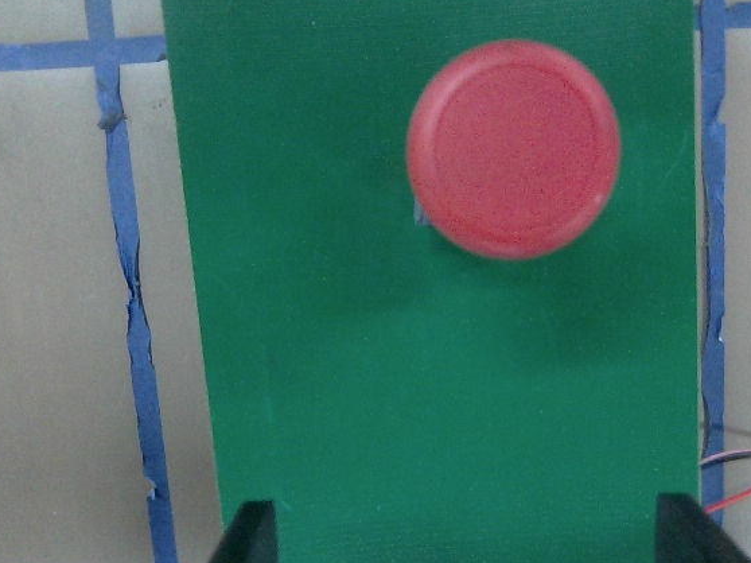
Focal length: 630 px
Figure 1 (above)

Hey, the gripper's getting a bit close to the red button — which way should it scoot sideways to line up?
right
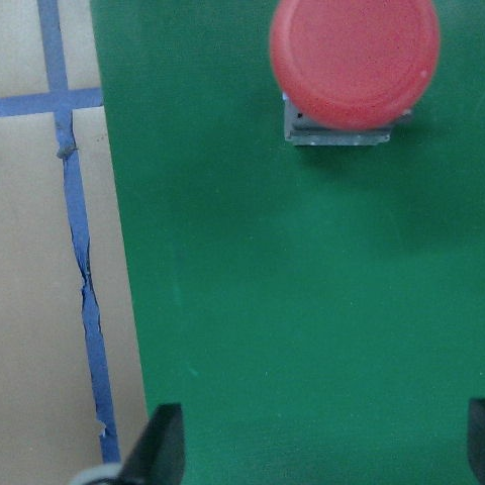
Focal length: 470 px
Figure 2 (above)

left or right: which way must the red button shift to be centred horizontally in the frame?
left
